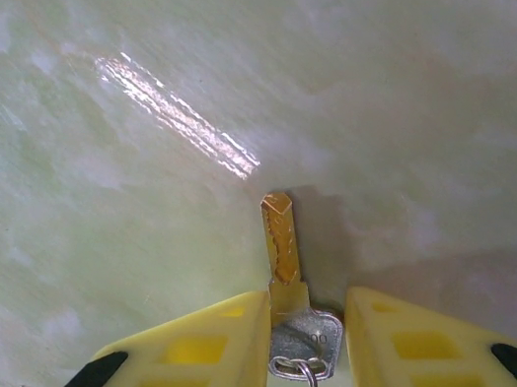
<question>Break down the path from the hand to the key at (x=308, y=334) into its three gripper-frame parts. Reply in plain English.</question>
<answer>To get to the key at (x=308, y=334): 0.0 in to the right, 0.3 in down and 0.0 in back.</answer>
